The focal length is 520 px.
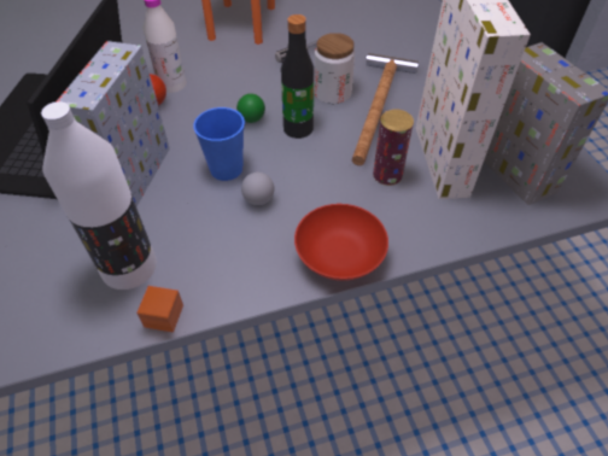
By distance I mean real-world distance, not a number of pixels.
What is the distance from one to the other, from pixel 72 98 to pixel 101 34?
0.260 metres

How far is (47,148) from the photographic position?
60.2 centimetres

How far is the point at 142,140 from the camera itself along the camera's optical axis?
0.873m

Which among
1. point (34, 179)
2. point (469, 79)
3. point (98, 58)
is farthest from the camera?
point (34, 179)

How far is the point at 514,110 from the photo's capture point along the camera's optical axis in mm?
843

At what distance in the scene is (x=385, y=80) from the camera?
3.529 ft

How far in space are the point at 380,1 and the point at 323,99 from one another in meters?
0.440

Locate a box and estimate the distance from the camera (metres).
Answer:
(544, 123), 0.796 metres

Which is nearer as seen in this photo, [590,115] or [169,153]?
[590,115]

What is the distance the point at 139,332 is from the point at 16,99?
64.1cm

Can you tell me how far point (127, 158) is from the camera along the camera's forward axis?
832mm

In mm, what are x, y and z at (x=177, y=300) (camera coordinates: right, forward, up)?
(-182, 743, -105)

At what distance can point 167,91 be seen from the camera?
1.093 metres

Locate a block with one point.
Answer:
(161, 309)

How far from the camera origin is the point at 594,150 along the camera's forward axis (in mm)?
1867

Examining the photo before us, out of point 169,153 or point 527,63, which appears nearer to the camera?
point 527,63

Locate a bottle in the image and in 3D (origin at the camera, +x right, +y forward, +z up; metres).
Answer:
[297,82], at (-0.012, 0.901, 0.254)

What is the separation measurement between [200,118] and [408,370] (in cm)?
85.8

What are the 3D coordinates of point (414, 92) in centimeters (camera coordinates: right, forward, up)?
(23.1, 109.1, 28.5)

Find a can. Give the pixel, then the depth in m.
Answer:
(392, 146), 0.847 m

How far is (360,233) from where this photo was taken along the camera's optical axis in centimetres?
84.7
